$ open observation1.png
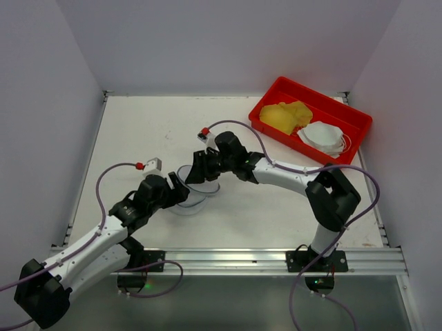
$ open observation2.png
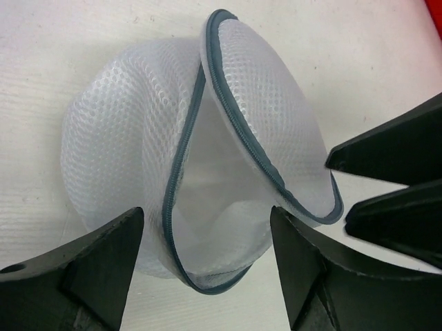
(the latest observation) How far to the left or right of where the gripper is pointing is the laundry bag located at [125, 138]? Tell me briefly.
Approximately 5 cm to the left.

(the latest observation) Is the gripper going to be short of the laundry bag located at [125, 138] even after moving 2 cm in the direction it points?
Yes.

